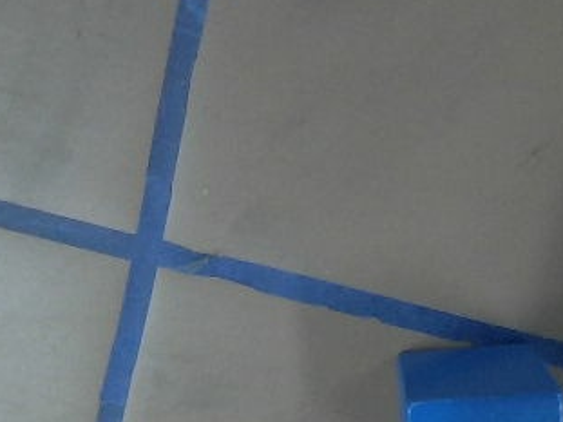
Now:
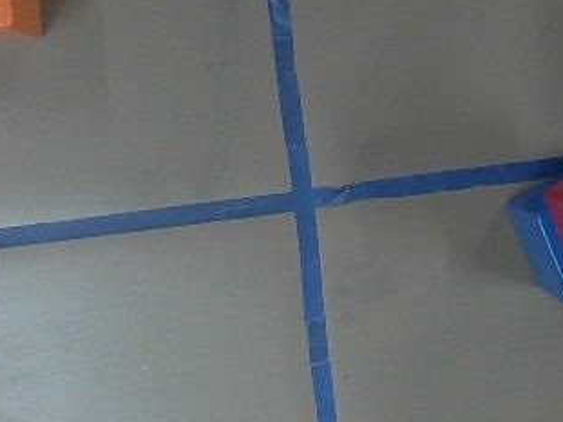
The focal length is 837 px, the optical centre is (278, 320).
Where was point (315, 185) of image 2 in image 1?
[168, 238]
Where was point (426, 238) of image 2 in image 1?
[285, 356]
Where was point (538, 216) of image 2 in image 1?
[414, 405]
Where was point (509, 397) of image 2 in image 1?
out of view
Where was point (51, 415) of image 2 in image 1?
out of view
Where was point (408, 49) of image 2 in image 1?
[345, 113]
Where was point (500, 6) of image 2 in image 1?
[485, 104]
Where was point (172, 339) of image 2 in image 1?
out of view
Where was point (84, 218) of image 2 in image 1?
out of view
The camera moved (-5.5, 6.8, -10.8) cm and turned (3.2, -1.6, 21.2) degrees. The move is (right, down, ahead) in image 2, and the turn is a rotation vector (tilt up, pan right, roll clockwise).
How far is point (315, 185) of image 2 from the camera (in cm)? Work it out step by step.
In image 1: (168, 238)
Lens distortion: small
Without the rotation = (168, 238) rotated by (-3.2, 1.6, -21.2) degrees = (178, 325)
Disparity in y = 325 - 185 = 140 px
Pixels from centre = 325 - 320 = 5 px
Depth = (focal length * move down - pixels from centre * move ahead) / disparity = (837 * 6.8 - 5 * (-10.8)) / 140 = (5691.6 - (-54)) / 140 = 5745.6 / 140 = 41.0 cm
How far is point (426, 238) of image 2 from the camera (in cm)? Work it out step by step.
In image 1: (285, 356)
Lens distortion: small
Without the rotation = (285, 356) rotated by (-3.2, 1.6, -21.2) degrees = (329, 393)
Disparity in y = 393 - 238 = 155 px
Pixels from centre = 393 - 320 = 73 px
Depth = (focal length * move down - pixels from centre * move ahead) / disparity = (837 * 6.8 - 73 * (-10.8)) / 155 = (5691.6 - (-788.4)) / 155 = 6480 / 155 = 41.8 cm
